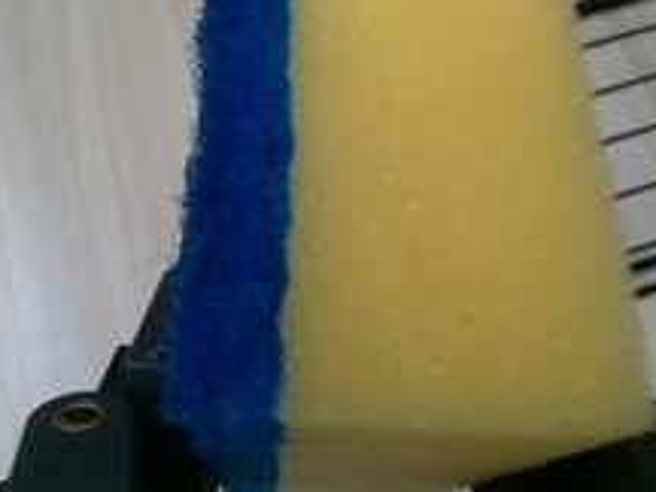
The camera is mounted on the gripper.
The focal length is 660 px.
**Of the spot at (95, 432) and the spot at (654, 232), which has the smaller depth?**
The spot at (95, 432).

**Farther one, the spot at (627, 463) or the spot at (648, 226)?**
The spot at (648, 226).

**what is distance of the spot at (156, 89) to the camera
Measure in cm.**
About 25.8 centimeters.

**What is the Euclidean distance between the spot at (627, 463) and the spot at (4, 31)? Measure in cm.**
About 28.1 centimeters.

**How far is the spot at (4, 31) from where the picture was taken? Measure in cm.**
About 26.6 centimeters.

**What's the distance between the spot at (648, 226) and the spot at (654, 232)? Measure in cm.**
About 0.3 centimeters.

